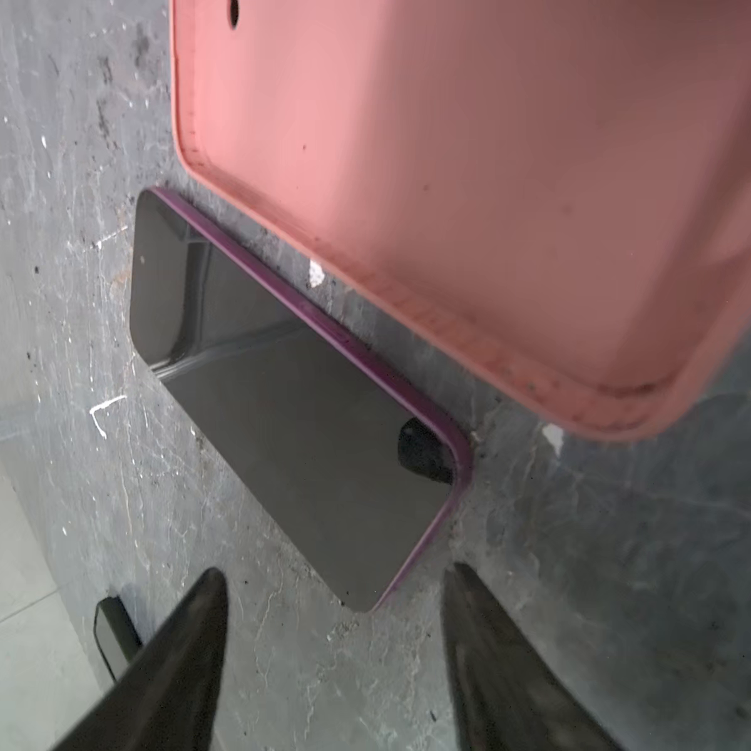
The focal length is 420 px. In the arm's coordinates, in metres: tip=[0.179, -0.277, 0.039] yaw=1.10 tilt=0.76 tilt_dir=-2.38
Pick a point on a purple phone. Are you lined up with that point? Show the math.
Purple phone: pixel (346, 452)
Spot straight below the gripper: (400, 536)
Gap right in the picture ≈ -0.019 m
Gap up in the picture ≈ 0.017 m
Picture right, in the arm's axes = (cos(yaw), sin(yaw)) = (cos(1.10), sin(1.10)) = (0.454, 0.891)
Picture up, in the arm's axes = (-sin(yaw), cos(yaw)) = (-0.891, 0.454)
Move = gap right · picture right + gap up · picture up = -0.019 · (0.454, 0.891) + 0.017 · (-0.891, 0.454) = (-0.024, -0.009) m
Goal = tip + move = (0.179, -0.277) + (-0.024, -0.009) = (0.155, -0.286) m
Length of the move = √((-0.024)² + (-0.009)²) = 0.026 m
Lined up (within 0.02 m)? 0.026 ≥ 0.02, so no
